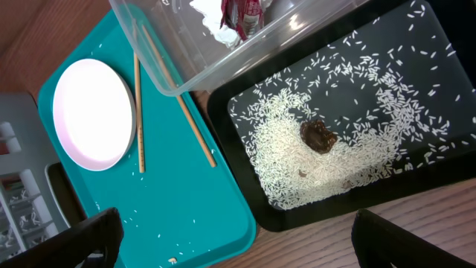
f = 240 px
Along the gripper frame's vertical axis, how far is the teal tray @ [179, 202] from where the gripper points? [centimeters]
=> 18.3 down
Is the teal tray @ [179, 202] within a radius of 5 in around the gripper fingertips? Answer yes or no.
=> no
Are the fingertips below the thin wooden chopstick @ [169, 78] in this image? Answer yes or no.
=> yes
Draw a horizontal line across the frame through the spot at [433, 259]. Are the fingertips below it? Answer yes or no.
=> no
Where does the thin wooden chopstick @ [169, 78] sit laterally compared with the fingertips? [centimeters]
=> 7.6 left
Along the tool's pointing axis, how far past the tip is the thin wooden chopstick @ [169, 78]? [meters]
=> 0.196
